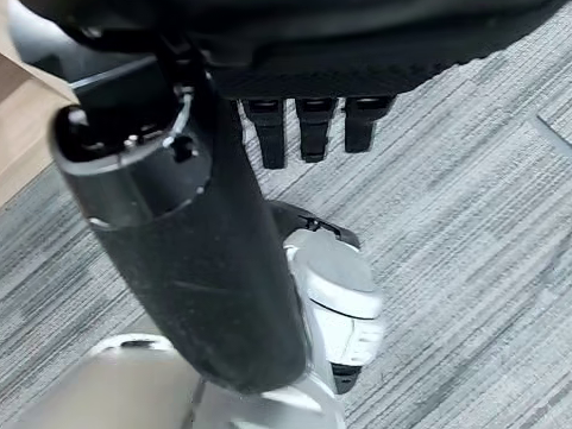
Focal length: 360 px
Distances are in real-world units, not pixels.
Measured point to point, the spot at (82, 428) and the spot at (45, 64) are 104 mm apart.
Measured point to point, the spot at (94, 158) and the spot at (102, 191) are 6 mm apart.
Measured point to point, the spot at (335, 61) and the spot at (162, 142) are 33 mm apart.
